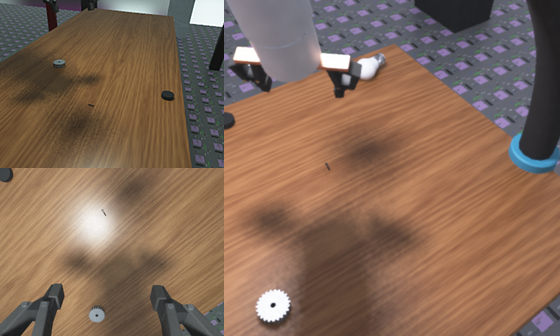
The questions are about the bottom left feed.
left/right distance from the fingertips to the bolt
[millimeters] Positive means right.
-9

In the direction the gripper is pointing, how far off is the cap in millimeters?
251

is the gear on the gripper's right side
no

need to line the fingers up with the cap, which way, left or right?
left

